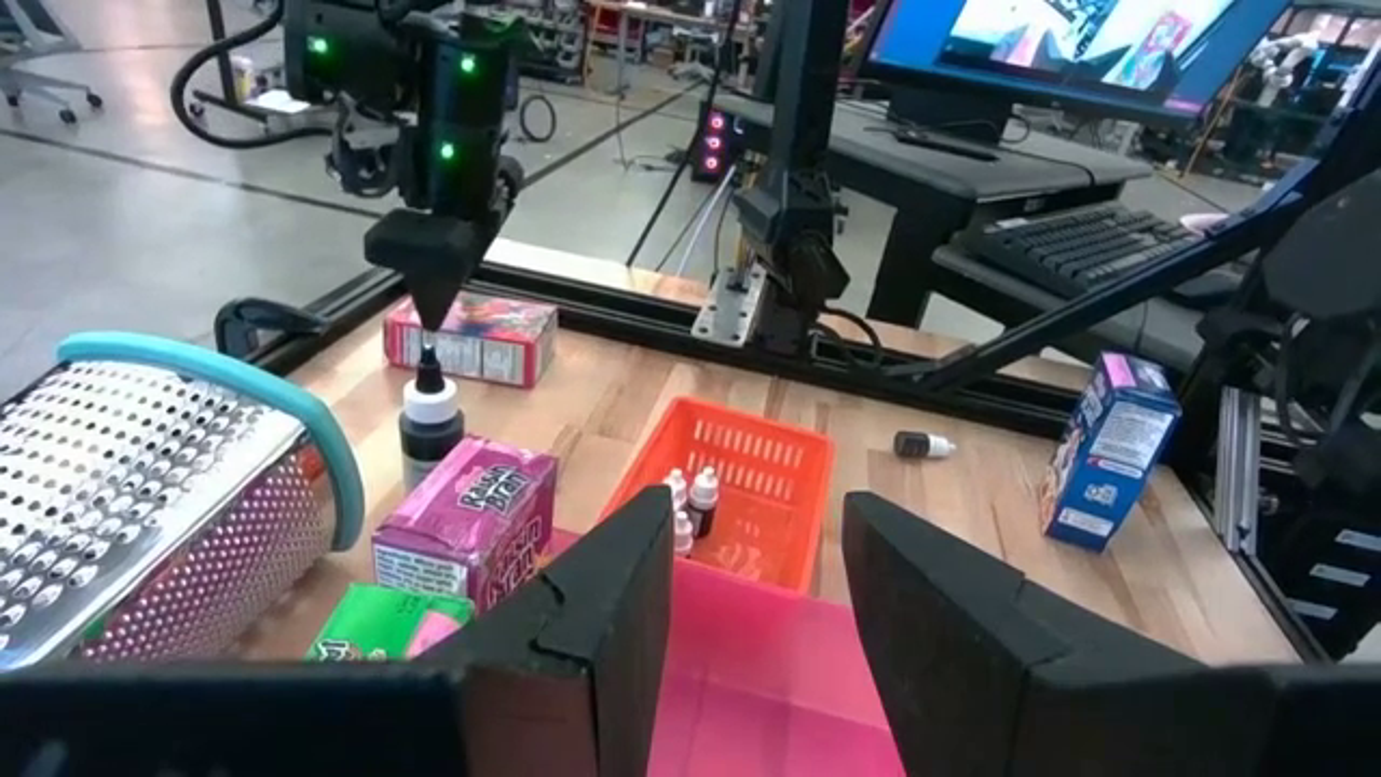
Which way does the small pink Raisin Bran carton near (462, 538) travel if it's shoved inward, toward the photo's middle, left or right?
right
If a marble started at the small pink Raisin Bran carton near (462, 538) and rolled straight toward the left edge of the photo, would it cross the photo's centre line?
no
